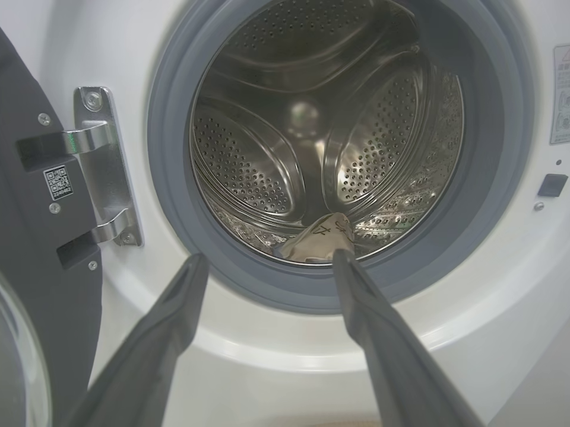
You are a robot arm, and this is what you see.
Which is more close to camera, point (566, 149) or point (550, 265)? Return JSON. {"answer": "point (566, 149)"}
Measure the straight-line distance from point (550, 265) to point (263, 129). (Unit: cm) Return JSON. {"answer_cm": 49.5}
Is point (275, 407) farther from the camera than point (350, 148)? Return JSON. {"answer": false}
